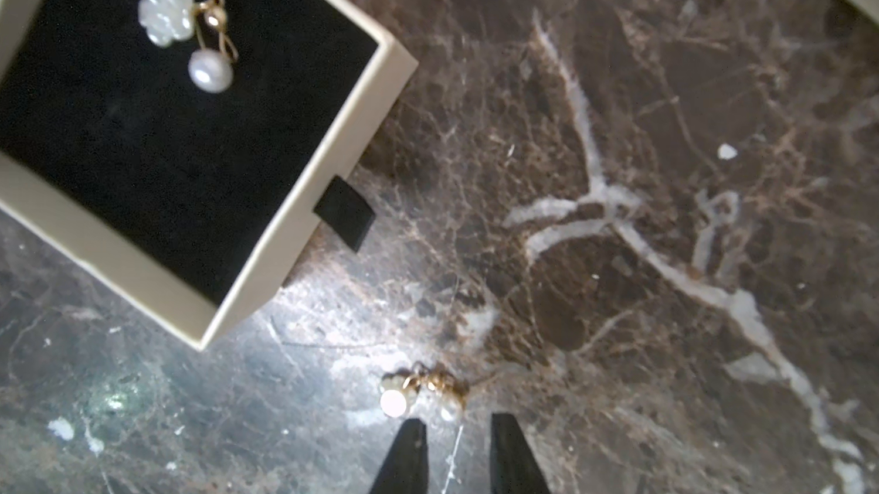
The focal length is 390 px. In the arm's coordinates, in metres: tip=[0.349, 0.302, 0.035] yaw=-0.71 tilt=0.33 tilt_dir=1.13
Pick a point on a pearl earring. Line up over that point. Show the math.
Pearl earring: at (172, 16)
Where the gripper would land: (466, 387)
Gap right in the image ≈ -0.061 m
Gap up in the image ≈ 0.090 m
Image right, in the arm's axes = (cos(yaw), sin(yaw)) = (cos(-0.71), sin(-0.71)) = (0.758, -0.652)
Image up, in the arm's axes = (-sin(yaw), cos(yaw)) = (0.652, 0.758)
Move = gap right × image right + gap up × image up = -0.061 × (0.758, -0.652) + 0.090 × (0.652, 0.758) = (0.012, 0.108) m
New position = tip + move = (0.349, 0.302) + (0.012, 0.108) = (0.361, 0.410) m
Length of the move = √(0.012² + 0.108²) = 0.109 m
Lined up before the move (within 0.02 m)? 0.109 ≥ 0.02, so no
